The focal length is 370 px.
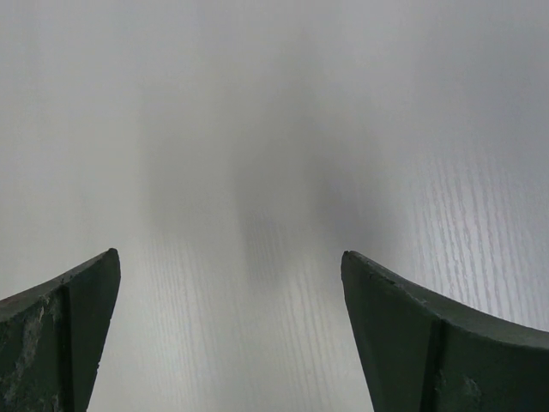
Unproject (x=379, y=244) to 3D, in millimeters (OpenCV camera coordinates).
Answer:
(60, 22, 220)

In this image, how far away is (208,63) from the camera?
0.817ft

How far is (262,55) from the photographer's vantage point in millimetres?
239

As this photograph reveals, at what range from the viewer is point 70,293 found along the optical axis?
3.85 inches

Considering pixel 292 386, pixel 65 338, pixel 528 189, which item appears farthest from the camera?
pixel 292 386

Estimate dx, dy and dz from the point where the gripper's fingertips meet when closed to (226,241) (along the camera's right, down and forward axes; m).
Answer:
(-0.014, 0.002, 0.096)

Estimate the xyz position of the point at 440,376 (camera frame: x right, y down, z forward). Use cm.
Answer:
(3.5, 3.6, 8.1)

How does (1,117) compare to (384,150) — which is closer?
(384,150)

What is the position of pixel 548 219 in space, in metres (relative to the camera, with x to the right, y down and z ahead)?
(0.138, 0.007, 0.200)

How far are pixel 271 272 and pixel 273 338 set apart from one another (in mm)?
42

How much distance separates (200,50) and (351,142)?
0.397 feet

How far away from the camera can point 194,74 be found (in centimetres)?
25.1

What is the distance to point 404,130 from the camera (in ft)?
0.714

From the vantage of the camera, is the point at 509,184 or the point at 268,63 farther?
the point at 268,63

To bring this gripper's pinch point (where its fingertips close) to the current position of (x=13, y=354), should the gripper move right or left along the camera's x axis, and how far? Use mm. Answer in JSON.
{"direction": "left", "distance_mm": 36}

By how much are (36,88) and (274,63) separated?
0.665 feet

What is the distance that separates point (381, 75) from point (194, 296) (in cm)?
18.2

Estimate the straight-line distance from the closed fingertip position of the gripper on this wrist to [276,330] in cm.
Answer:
10.5

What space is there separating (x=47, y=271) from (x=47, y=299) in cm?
23.5

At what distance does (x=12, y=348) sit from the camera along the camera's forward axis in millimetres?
72

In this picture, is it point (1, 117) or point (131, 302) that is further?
point (1, 117)

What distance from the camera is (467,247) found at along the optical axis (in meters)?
0.209

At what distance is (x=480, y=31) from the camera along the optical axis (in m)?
0.209

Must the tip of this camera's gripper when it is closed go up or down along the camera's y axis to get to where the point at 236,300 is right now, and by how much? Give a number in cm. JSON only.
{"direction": "down", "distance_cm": 4.1}

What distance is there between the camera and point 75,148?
0.276 meters

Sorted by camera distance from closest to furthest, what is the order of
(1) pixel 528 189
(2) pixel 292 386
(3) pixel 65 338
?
(3) pixel 65 338
(1) pixel 528 189
(2) pixel 292 386

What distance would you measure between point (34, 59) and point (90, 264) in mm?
262
